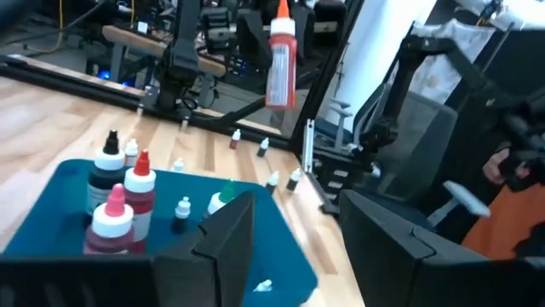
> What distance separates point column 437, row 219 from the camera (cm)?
Roughly 172.6 centimeters.
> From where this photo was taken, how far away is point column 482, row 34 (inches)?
It's about 109.8 inches away.
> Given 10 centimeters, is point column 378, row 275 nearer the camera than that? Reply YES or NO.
YES
